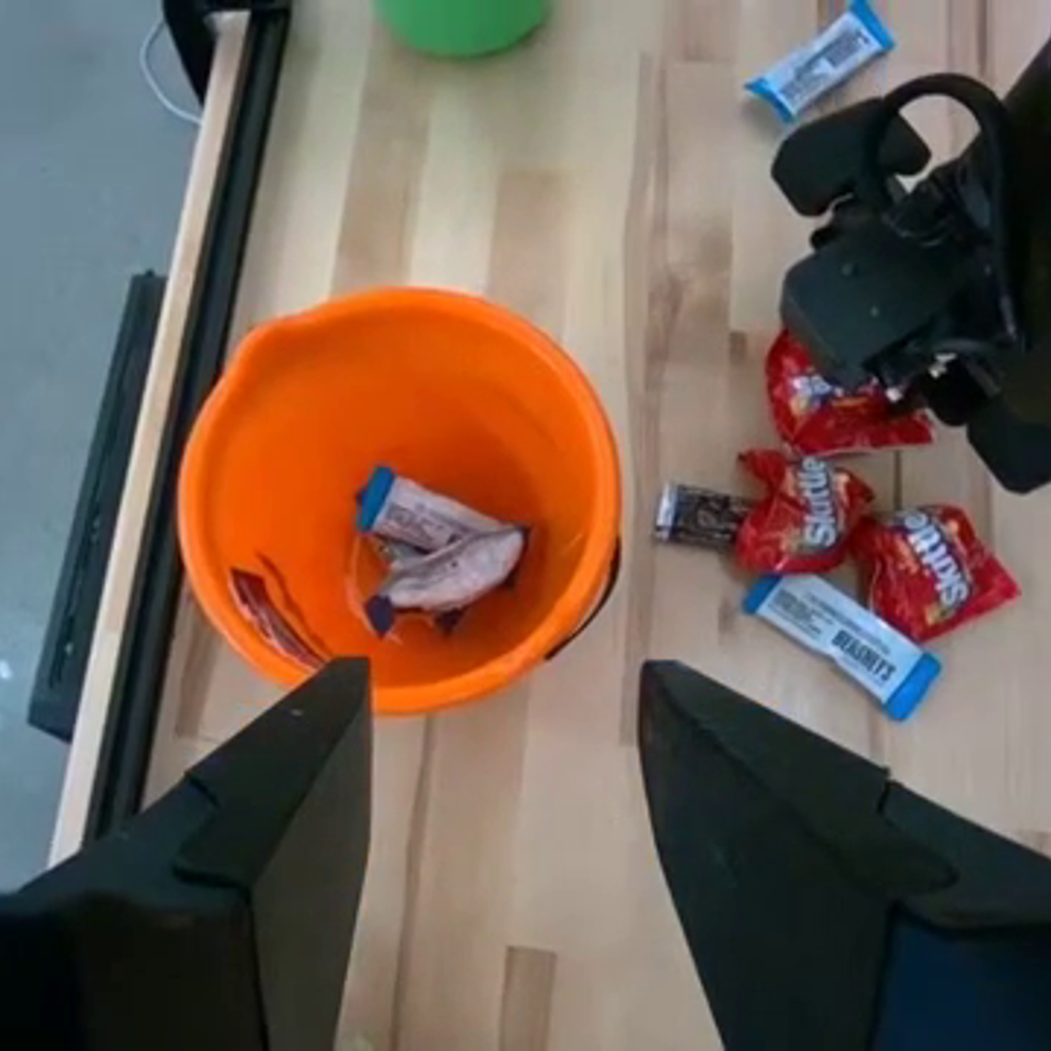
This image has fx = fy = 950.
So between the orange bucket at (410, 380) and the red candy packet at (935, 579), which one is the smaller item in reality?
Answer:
red candy packet
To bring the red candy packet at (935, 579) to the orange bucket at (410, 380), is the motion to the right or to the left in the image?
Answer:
left
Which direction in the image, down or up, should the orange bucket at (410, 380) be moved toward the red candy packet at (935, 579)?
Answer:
down
